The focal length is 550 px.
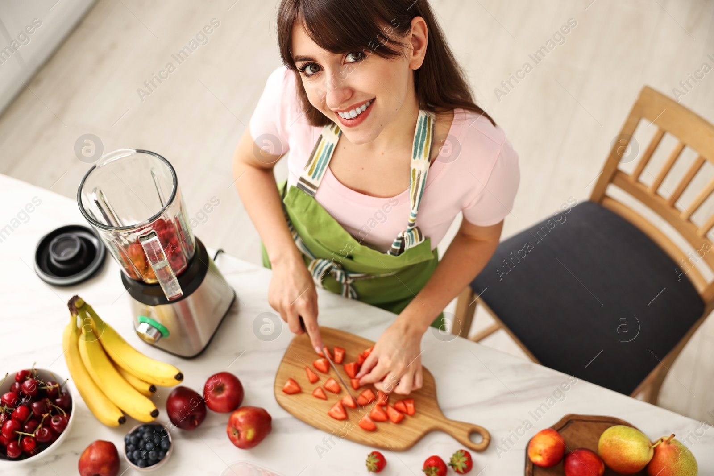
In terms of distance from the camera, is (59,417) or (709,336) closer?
(59,417)

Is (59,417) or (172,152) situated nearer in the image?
(59,417)

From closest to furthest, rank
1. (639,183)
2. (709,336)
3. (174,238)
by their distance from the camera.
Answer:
(174,238), (639,183), (709,336)

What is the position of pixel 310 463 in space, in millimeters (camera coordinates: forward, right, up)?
(1118, -94, -458)

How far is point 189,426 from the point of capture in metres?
1.12

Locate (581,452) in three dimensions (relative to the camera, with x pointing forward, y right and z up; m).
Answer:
(1.07, 0.43, -0.41)

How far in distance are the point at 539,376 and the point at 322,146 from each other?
0.72 metres

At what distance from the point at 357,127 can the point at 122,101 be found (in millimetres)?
2260

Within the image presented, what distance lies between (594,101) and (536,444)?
235 centimetres

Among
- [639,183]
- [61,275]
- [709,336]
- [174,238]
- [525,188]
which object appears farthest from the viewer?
[525,188]

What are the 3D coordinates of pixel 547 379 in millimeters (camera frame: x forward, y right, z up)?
(1213, 419, -313)

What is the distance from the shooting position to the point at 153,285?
110 centimetres

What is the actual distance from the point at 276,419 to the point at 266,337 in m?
0.19

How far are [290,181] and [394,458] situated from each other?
71 cm

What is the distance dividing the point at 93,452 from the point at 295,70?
0.84 metres

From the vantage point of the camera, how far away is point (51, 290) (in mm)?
1313

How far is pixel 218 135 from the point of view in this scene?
9.26 ft

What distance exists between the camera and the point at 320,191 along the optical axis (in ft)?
4.37

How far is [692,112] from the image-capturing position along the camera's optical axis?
1399 millimetres

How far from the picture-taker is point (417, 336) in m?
1.24

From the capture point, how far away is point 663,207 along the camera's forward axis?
1582 mm

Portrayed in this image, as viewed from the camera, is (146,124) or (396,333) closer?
(396,333)

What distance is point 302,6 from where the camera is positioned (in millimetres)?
914
